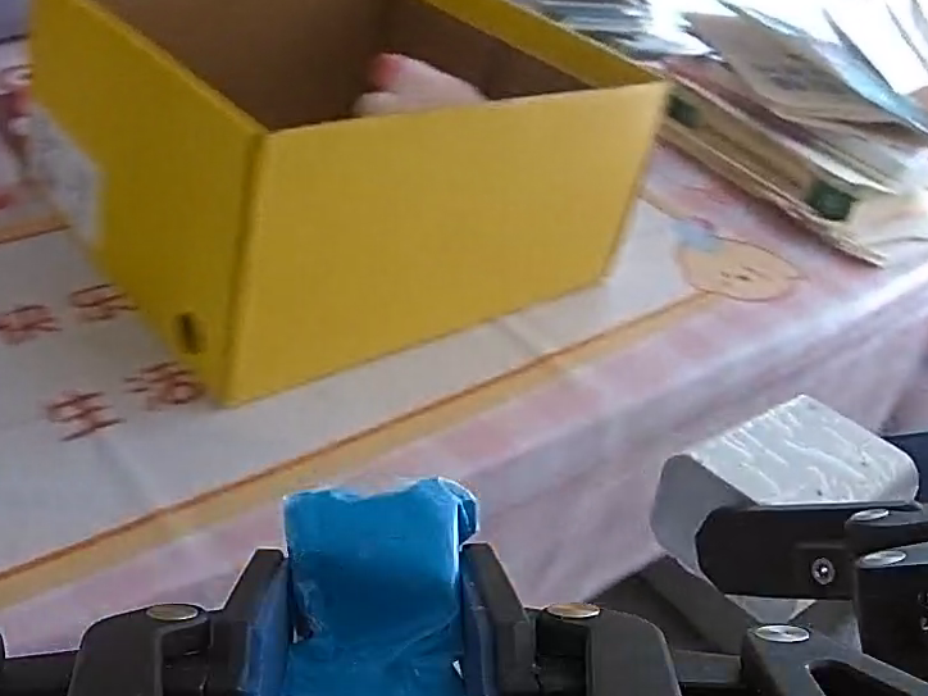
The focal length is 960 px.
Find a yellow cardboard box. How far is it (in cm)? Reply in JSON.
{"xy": [289, 237], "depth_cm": 33.8}
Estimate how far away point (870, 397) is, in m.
0.696
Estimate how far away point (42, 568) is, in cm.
29.3
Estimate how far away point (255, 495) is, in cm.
34.0
